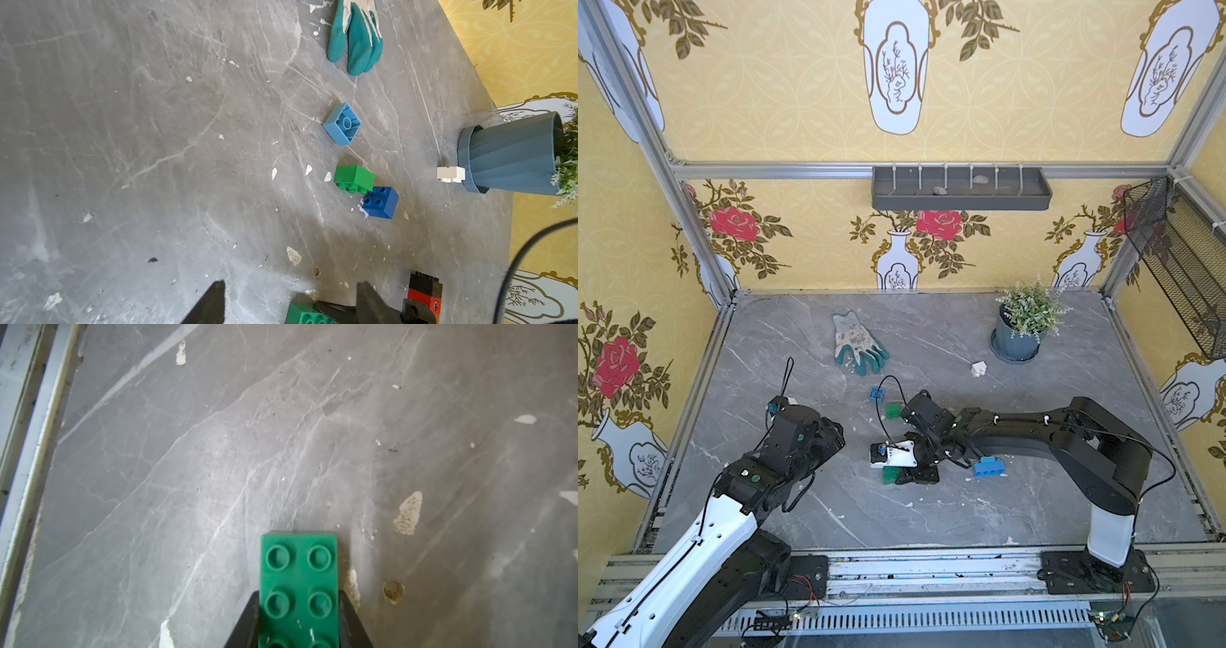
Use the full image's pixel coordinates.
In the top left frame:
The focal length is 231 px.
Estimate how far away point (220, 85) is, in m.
0.201
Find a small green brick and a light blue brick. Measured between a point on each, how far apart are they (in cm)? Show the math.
Small green brick: pixel (353, 177), depth ~ 24.8 cm
Light blue brick: pixel (342, 123), depth ~ 25.5 cm
Offset in the image plane ~ 5.7 cm
Depth offset = 25.5 - 24.8 = 0.7 cm
Straight-line distance = sqrt(offset in the image plane**2 + depth offset**2) = sqrt(5.7**2 + 0.7**2) = 5.7 cm
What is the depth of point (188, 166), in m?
0.184
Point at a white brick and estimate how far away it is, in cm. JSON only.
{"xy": [450, 173], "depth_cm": 39.4}
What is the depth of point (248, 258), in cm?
20.8
